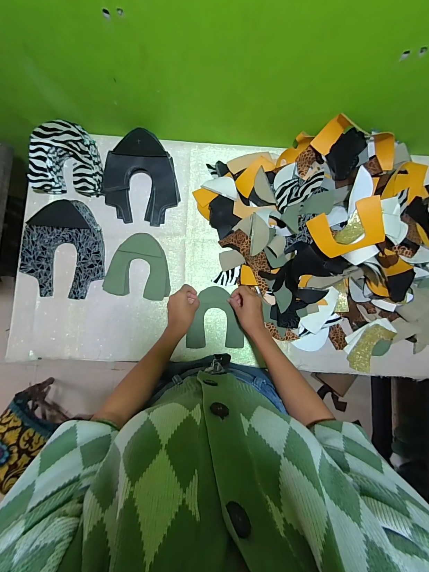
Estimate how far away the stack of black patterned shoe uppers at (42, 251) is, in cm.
62.6
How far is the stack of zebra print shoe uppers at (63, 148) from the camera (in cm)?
64.2
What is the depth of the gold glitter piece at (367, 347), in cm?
65.2
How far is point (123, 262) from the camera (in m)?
0.646
